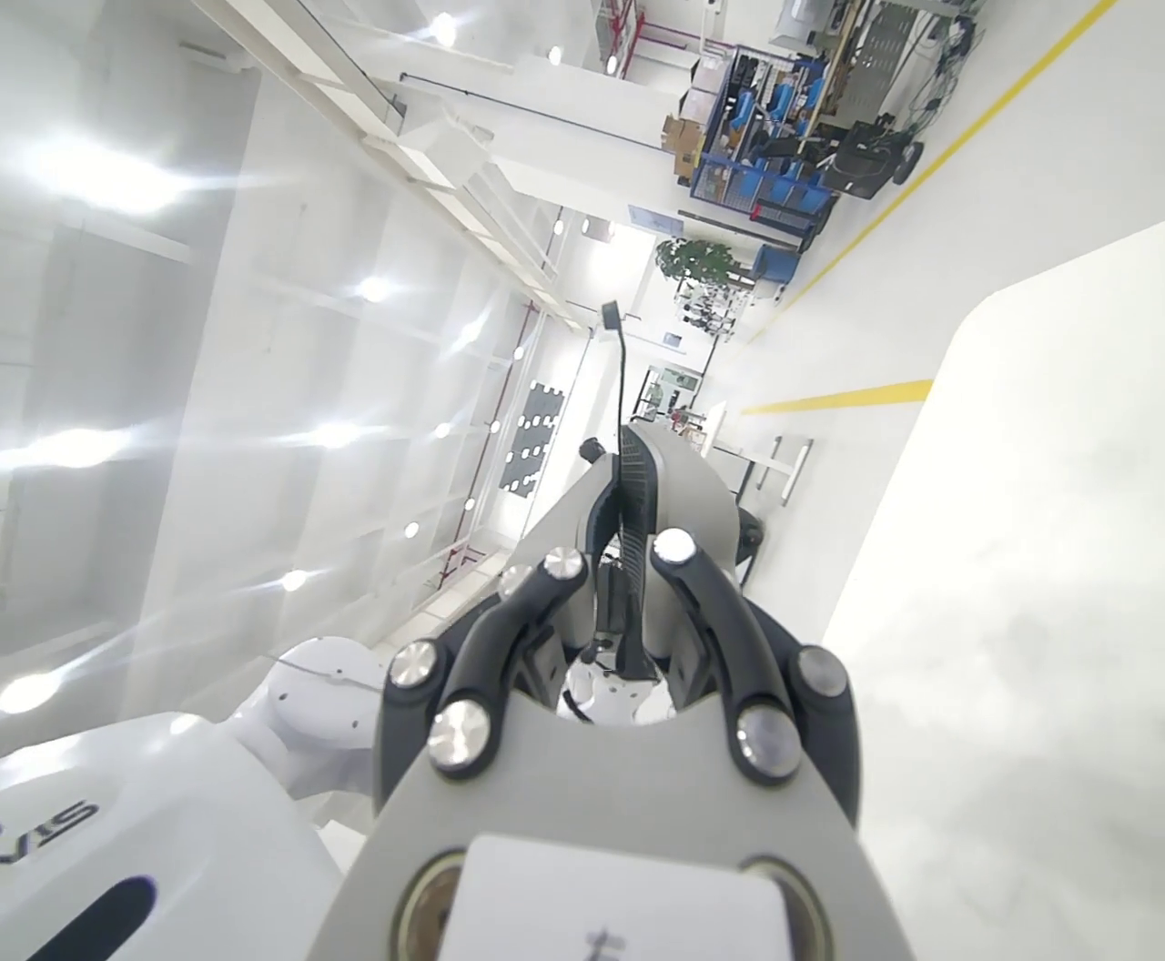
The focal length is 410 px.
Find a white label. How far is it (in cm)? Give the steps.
Location: (620, 898)
Endpoints: (454, 898), (784, 898)
Span in the image = 784 - 454 = 330 px
Real span ≈ 3.7 cm
Depth = focal length · real span / span in the image = 410 · 3.7 / 330 = 4.6 cm
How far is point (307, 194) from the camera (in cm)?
393.6
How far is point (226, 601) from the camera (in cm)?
421.7
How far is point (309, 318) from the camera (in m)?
4.24
